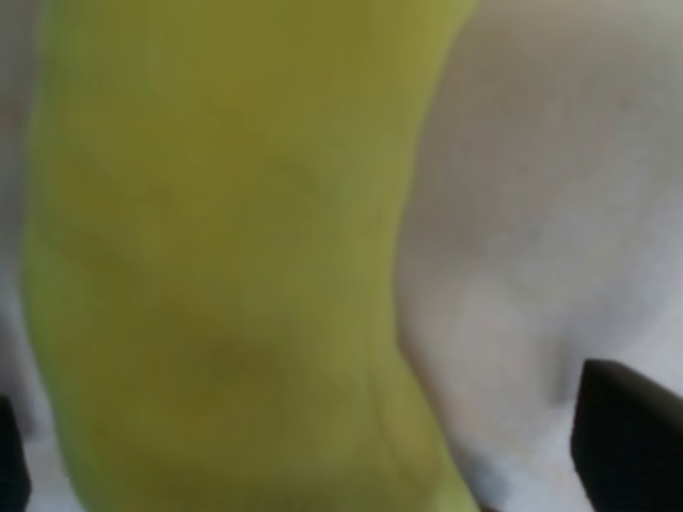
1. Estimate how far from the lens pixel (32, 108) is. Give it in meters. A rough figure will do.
0.10 m or so.
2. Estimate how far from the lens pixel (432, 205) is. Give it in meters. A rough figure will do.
It's 0.12 m away.
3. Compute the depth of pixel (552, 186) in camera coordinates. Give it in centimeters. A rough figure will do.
About 12 cm.
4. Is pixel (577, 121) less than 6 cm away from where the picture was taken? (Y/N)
N.
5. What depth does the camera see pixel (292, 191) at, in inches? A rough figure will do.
That's 4 in.
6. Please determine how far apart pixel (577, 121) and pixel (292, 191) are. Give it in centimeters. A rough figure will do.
Looks like 5 cm.
